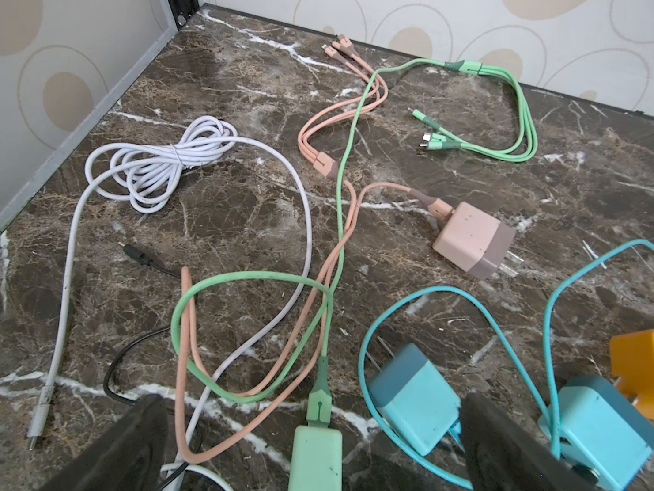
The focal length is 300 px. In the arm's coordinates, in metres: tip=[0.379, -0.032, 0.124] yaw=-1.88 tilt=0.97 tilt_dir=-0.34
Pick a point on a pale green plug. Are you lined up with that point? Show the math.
Pale green plug: pixel (314, 465)
Going straight down, the gripper lands at: (299, 418)
Offset right in the image ~ 0.007 m
Offset up in the image ~ -0.021 m
Image right, in the arm's axes = (cos(yaw), sin(yaw)) = (cos(-1.88), sin(-1.88)) = (-0.304, -0.953)
Image up, in the arm's axes = (-sin(yaw), cos(yaw)) = (0.953, -0.304)
Move = offset right * image right + offset up * image up = 0.007 * (-0.304, -0.953) + (-0.021) * (0.953, -0.304) = (-0.022, 0.000) m
Target = tip + move = (0.379, -0.032) + (-0.022, 0.000) = (0.357, -0.032) m
Distance to move = sqrt((-0.022)**2 + 0.000**2) = 0.022 m
Lined up (within 0.02 m)? 0.022 >= 0.02, so no
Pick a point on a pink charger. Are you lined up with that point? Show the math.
Pink charger: pixel (475, 241)
Going straight down, the gripper lands at: (299, 418)
Offset right in the image ~ 0.130 m
Offset up in the image ~ 0.108 m
Image right, in the arm's axes = (cos(yaw), sin(yaw)) = (cos(-1.88), sin(-1.88)) = (-0.304, -0.953)
Image up, in the arm's axes = (-sin(yaw), cos(yaw)) = (0.953, -0.304)
Move = offset right * image right + offset up * image up = 0.130 * (-0.304, -0.953) + 0.108 * (0.953, -0.304) = (0.063, -0.157) m
Target = tip + move = (0.379, -0.032) + (0.063, -0.157) = (0.442, -0.189) m
Distance to move = sqrt(0.063**2 + (-0.157)**2) = 0.169 m
Lined up (within 0.02 m)? 0.169 >= 0.02, so no
